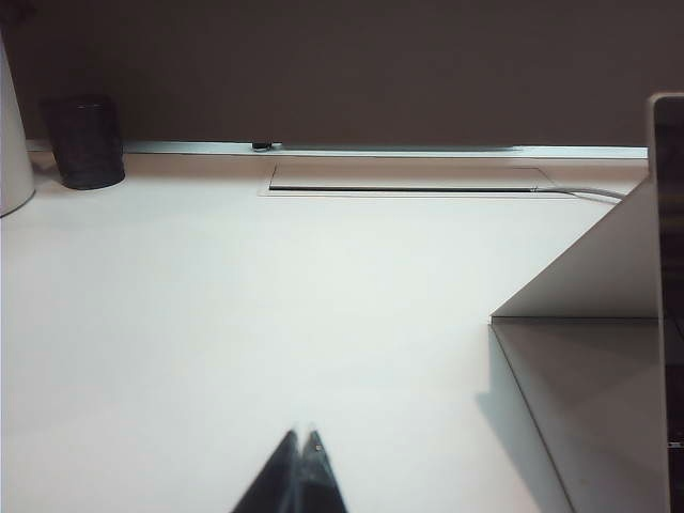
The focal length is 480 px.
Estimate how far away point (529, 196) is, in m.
0.57
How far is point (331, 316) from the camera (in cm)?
36.2
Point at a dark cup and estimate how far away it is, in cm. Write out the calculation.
Position in the image: (81, 123)
Edges: (76, 97), (92, 188)
Size in pixels = √((92 − 76)² + (188 − 97)²) = 92 px
Actual size ≈ 10.0 cm
Depth = focal length × actual size / size in pixels = 480 × 10.0 / 92 = 52.2 cm
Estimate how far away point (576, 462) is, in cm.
25.9
